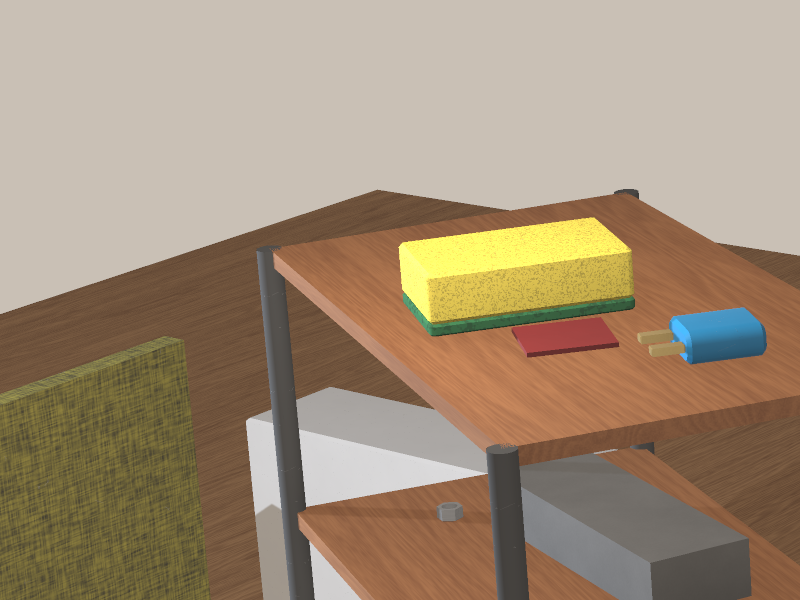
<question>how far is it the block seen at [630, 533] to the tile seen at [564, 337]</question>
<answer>0.5ft</answer>
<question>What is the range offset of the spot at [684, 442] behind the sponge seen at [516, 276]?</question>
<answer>14.4ft</answer>
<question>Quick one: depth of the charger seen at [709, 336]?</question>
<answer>4.8ft</answer>
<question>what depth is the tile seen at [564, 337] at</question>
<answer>5.0ft</answer>
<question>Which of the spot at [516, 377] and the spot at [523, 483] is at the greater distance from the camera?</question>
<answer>the spot at [523, 483]</answer>
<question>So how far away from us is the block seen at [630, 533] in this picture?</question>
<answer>5.3ft</answer>
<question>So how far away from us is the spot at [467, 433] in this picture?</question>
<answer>4.7ft</answer>
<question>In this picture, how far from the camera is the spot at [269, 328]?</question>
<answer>5.7ft</answer>
